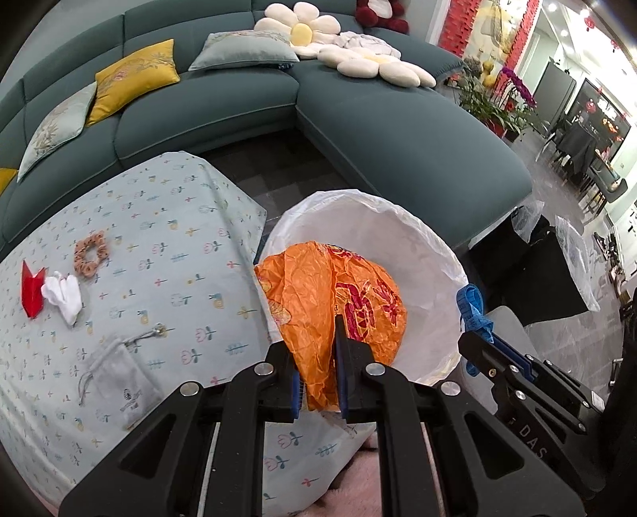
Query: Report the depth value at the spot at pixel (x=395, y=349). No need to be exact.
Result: 14 cm
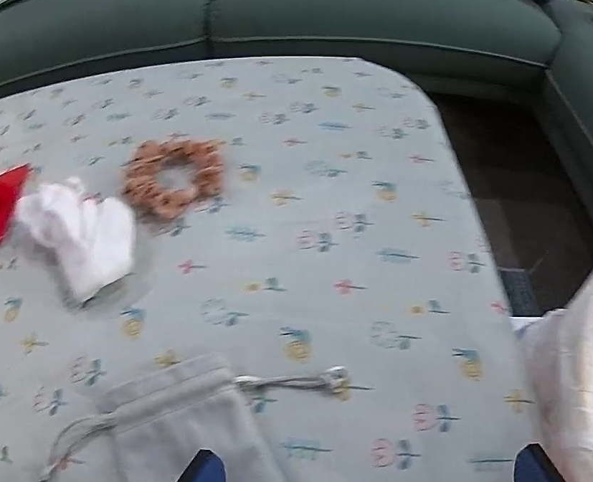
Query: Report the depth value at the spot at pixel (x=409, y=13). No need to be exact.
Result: 75 cm
